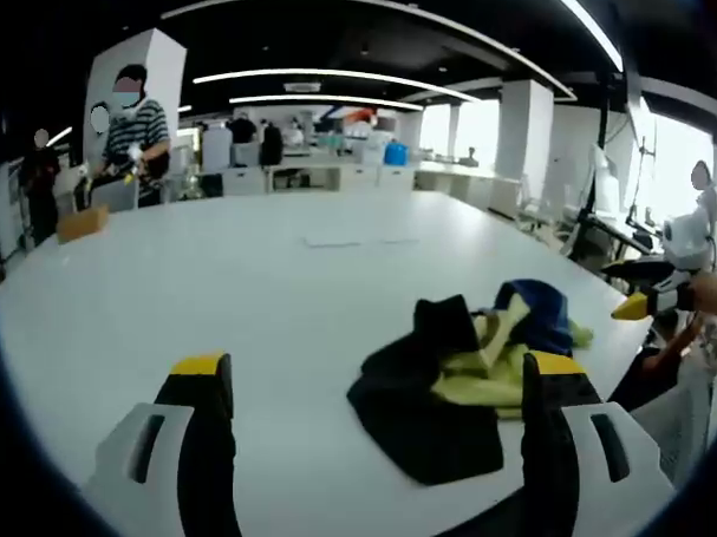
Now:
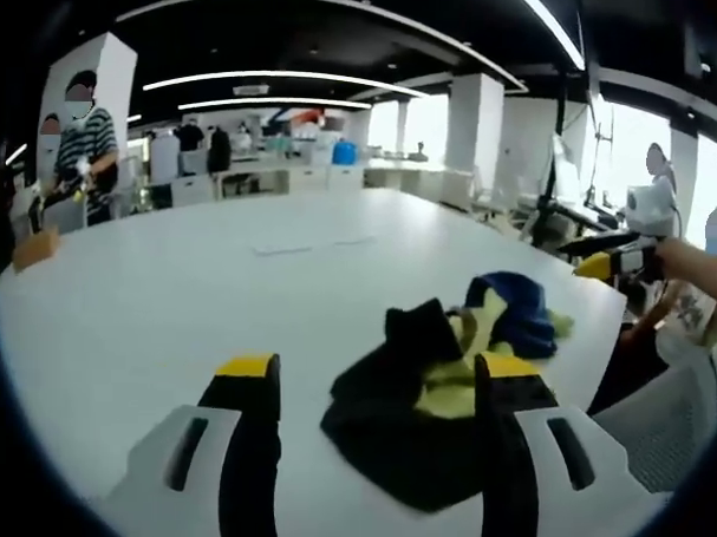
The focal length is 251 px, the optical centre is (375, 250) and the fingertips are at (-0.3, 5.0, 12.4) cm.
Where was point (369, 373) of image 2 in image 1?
[396, 356]
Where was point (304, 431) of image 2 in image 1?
[332, 401]
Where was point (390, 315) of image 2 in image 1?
[420, 305]
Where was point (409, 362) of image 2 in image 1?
[432, 350]
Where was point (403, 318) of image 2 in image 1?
[431, 309]
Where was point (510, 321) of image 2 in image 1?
[532, 326]
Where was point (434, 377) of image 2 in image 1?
[452, 366]
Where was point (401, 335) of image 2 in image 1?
[427, 325]
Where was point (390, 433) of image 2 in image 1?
[406, 410]
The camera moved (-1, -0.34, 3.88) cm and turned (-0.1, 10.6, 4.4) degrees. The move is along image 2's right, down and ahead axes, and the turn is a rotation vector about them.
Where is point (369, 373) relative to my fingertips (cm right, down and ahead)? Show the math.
Same point in image 1: (396, 356)
Lens distortion: too large to triangulate
Depth by eye: about 23.7 cm
Right of the camera: about -0.7 cm
Down from the camera: about 12.7 cm
Offset = (right, down, depth) - fingertips = (-0.7, 12.7, 23.7) - (-0.3, 5.0, 12.4) = (-0.4, 7.7, 11.3) cm
Is that point where the fingertips would close? no
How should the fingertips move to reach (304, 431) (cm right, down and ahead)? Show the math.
Same point in image 1: (332, 401)
Lens distortion: too large to triangulate
Depth by eye: about 17.7 cm
Right of the camera: about -6.5 cm
Down from the camera: about 16.4 cm
Offset = (right, down, depth) - fingertips = (-6.5, 16.4, 17.7) - (-0.3, 5.0, 12.4) = (-6.2, 11.4, 5.3) cm
Is that point where the fingertips would close? no
